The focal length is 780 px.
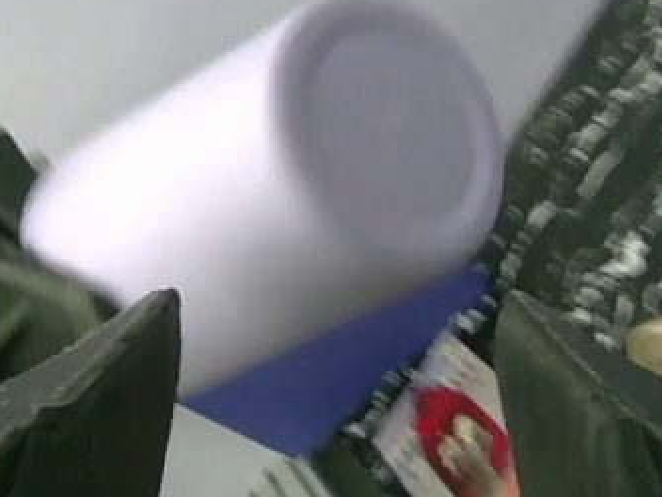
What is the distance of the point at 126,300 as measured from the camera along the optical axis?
0.649ft

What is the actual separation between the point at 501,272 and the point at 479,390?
0.127 metres

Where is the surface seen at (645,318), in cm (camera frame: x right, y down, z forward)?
(24.1, 5.3, 59.9)

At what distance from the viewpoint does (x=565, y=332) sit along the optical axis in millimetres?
117

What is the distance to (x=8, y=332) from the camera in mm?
229

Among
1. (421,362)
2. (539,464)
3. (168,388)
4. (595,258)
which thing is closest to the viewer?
(539,464)

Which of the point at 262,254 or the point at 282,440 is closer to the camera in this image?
the point at 262,254

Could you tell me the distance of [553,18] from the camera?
0.859 meters

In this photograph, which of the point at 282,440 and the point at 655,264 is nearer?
the point at 655,264

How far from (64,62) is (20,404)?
655mm

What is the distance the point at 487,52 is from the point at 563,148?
0.145m

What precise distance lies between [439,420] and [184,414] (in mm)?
279

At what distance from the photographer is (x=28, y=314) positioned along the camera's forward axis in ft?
0.722

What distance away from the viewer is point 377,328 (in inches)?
29.85

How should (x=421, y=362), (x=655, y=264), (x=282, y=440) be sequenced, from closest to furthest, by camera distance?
(x=655, y=264) → (x=421, y=362) → (x=282, y=440)

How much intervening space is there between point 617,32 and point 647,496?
2.675 ft

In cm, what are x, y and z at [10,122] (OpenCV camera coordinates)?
(-28.2, -11.1, 68.4)

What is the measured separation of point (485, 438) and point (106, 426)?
58.3cm

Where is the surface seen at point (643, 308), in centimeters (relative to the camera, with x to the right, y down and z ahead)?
(24.2, 4.6, 60.6)

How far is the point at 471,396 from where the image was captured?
686 mm

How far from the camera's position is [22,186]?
259mm

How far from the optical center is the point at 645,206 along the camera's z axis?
0.655m

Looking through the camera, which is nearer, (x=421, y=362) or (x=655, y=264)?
(x=655, y=264)
